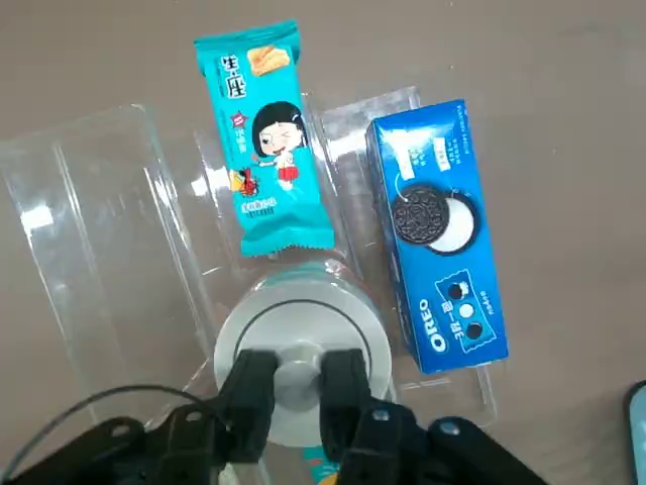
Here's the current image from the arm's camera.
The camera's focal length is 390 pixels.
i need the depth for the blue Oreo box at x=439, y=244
25.6 cm
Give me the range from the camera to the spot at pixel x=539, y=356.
35.2 cm
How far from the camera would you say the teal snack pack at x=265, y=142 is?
20.7 cm
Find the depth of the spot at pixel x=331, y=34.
32.1 cm
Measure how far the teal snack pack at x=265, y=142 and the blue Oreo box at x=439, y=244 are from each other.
12.8 cm
